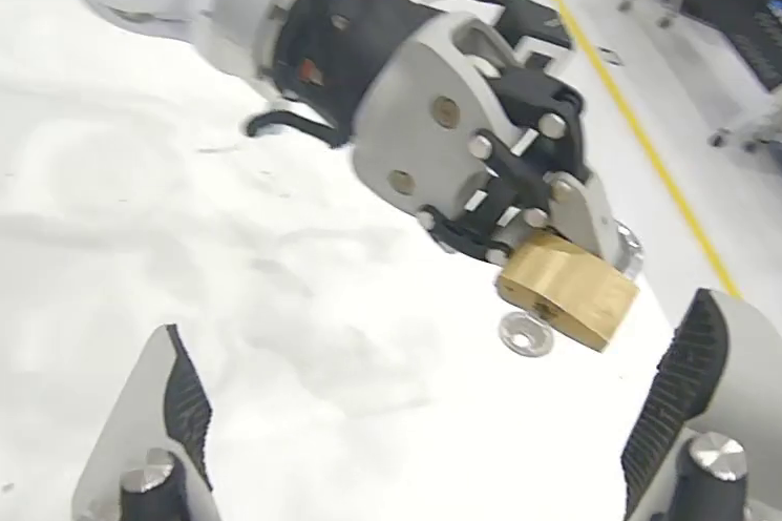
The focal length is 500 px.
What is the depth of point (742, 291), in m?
2.011
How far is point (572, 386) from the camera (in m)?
0.397
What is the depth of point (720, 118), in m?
2.806
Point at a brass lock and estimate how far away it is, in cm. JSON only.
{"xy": [570, 287], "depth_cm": 18.0}
